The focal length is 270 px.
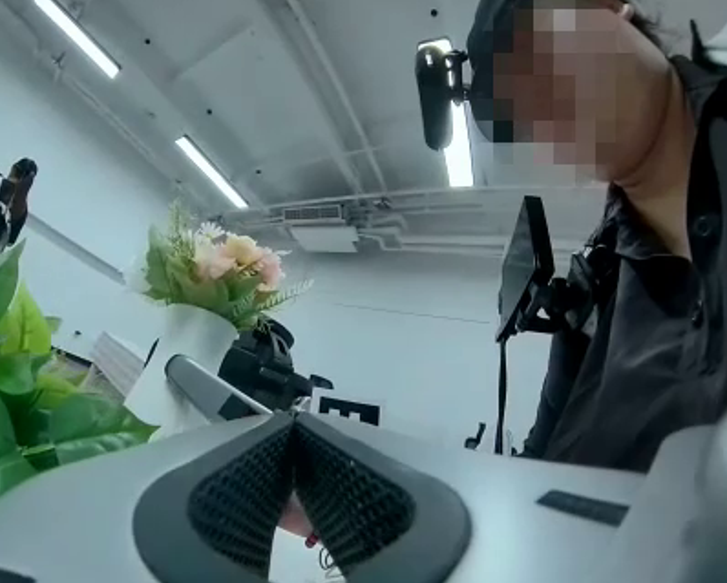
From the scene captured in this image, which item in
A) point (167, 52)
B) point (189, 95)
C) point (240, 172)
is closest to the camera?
point (167, 52)

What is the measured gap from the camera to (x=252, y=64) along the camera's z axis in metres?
2.131

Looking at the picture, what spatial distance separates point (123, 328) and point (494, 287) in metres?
5.139

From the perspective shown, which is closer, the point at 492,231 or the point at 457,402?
the point at 457,402

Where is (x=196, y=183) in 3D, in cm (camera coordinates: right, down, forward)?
(-255.1, -171.5, 357.0)

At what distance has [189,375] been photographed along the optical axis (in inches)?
7.29

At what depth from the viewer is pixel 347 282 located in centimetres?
388.1

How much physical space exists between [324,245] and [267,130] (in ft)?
5.674

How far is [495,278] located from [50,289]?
18.739 feet

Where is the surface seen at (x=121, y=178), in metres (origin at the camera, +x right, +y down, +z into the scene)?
(-3.404, -1.659, 2.773)

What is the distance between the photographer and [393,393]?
3064 millimetres

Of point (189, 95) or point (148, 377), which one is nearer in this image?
point (148, 377)

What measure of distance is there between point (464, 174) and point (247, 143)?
8.832 ft

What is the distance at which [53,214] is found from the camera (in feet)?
6.702

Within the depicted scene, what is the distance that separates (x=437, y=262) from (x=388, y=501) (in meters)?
3.671

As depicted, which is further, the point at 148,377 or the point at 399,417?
the point at 399,417

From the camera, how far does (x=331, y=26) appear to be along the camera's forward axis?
1.826m

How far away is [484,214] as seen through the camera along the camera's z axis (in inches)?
136.90

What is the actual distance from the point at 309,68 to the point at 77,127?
329.6cm

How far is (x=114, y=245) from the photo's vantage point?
286.3 centimetres

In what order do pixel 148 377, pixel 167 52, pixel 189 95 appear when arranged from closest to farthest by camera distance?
pixel 148 377 < pixel 167 52 < pixel 189 95

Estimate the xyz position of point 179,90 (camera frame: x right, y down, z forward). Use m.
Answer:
(-2.035, -2.423, 2.283)

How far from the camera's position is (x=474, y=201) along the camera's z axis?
3.308 metres
